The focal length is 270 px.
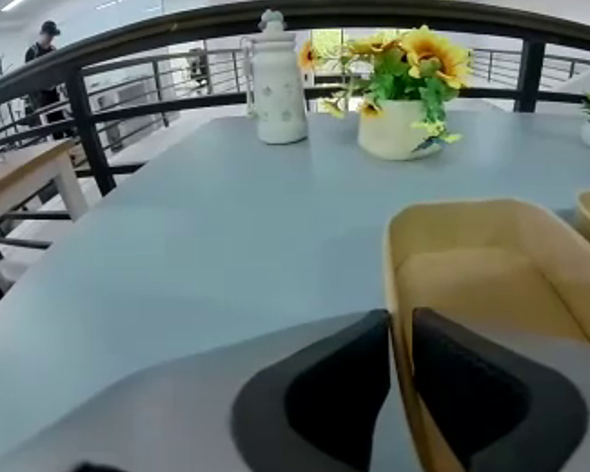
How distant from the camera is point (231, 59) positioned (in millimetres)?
4627

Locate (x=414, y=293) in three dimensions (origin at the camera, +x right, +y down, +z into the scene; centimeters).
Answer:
(6.8, 3.6, 15.4)

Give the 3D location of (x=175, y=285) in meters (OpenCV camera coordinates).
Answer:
(-0.089, 0.037, 0.214)

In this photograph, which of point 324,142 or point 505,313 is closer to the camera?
point 505,313

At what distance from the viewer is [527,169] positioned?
253 mm

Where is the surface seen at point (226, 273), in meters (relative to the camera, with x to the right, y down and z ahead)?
(-0.051, 0.028, 0.216)

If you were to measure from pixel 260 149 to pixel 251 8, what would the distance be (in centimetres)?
40.8

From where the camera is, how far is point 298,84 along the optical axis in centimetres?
37.5

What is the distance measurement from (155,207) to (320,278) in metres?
0.218

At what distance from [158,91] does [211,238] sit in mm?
3852

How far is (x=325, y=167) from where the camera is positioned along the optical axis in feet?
1.096

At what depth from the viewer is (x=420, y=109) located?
0.800 feet

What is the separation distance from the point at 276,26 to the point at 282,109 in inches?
4.84

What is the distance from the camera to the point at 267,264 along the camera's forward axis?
216 millimetres

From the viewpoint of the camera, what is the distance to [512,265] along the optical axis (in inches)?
5.63

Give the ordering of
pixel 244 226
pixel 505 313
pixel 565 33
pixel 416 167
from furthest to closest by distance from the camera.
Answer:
pixel 565 33
pixel 416 167
pixel 244 226
pixel 505 313

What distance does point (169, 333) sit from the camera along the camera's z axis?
180 mm

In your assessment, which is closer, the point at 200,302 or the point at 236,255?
the point at 200,302

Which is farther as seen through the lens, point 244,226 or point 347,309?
point 244,226

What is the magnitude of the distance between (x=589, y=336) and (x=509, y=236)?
0.082 meters

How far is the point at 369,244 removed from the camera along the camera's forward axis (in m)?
0.213

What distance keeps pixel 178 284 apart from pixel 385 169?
240 millimetres

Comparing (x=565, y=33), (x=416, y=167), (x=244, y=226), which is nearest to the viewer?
(x=244, y=226)
